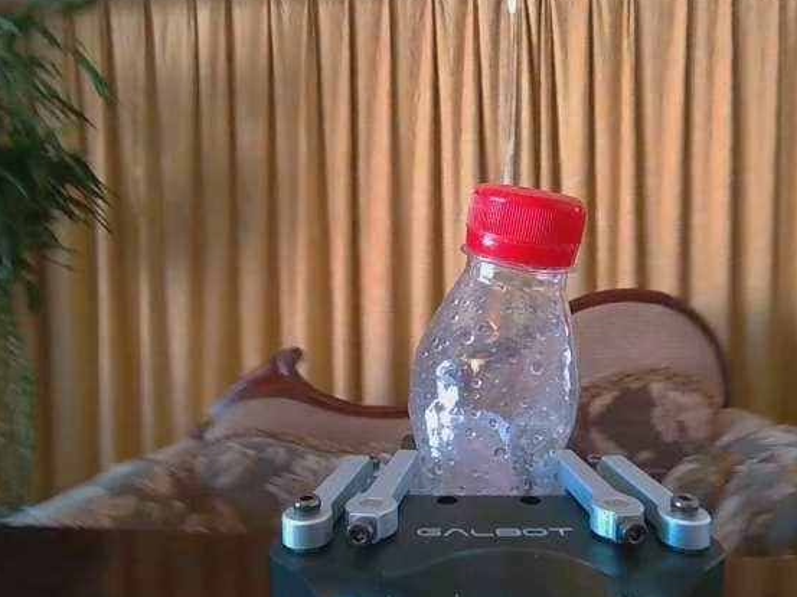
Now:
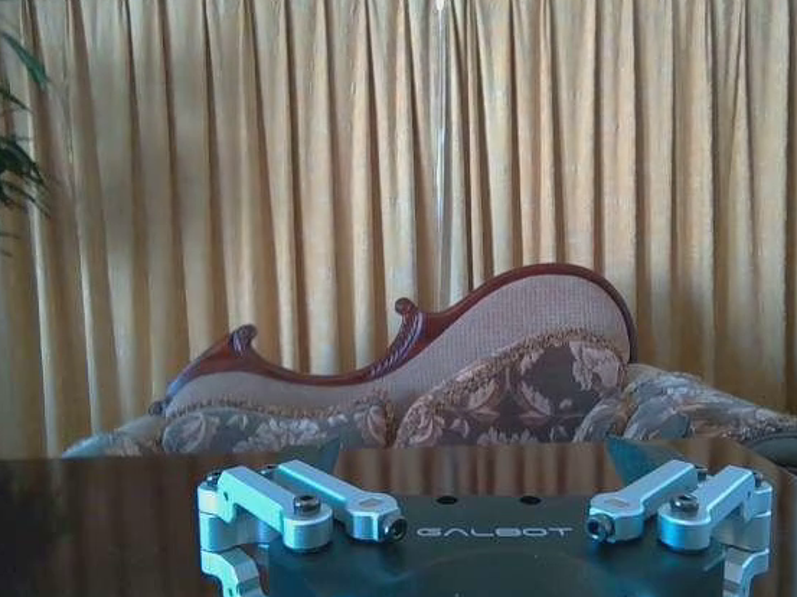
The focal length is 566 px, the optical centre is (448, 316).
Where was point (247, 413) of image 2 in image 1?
[284, 445]
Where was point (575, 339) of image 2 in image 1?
[657, 380]
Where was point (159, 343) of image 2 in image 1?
[213, 361]
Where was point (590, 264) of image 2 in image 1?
[675, 290]
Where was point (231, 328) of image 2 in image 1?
[281, 349]
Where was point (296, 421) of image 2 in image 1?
[336, 457]
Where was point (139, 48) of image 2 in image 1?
[204, 61]
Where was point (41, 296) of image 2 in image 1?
[103, 309]
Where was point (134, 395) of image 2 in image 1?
[188, 413]
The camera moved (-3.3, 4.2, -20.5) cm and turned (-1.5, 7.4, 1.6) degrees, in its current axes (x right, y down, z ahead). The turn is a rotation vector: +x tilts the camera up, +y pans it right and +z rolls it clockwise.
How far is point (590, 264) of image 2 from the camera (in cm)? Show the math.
Match in image 1: (675, 290)
Lens distortion: small
Without the rotation = (675, 290) rotated by (1.5, -7.4, -1.6) degrees = (593, 271)
Disparity in y = 271 − 264 = 7 px, too small to triangulate
Depth by eye ≈ 255.0 cm
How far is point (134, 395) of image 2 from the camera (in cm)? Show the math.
Match in image 1: (188, 413)
Lens distortion: small
Without the rotation = (188, 413) rotated by (1.5, -7.4, -1.6) degrees = (98, 413)
Disparity in x = 98 − 134 = -36 px
Pixels from centre = 98 − 448 = -350 px
Depth = (focal length × move right − pixels from centre × move ahead) ÷ disparity = (566 × (-3.3) − (-350) × (-20.5)) ÷ (-36) = (-1867.8 − 7175) ÷ (-36) = -9042.8 ÷ (-36) = 251.2 cm
